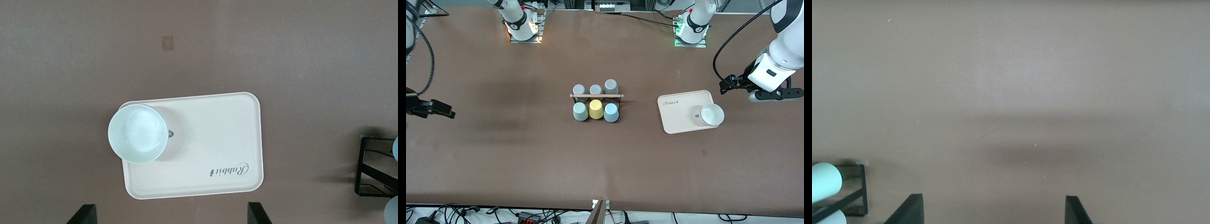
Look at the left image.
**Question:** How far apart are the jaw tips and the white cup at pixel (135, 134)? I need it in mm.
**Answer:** 395 millimetres.

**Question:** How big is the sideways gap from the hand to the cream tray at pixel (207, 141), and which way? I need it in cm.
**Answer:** Right by 5.0 centimetres.

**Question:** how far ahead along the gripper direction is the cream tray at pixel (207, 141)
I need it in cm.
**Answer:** 39.3 centimetres.

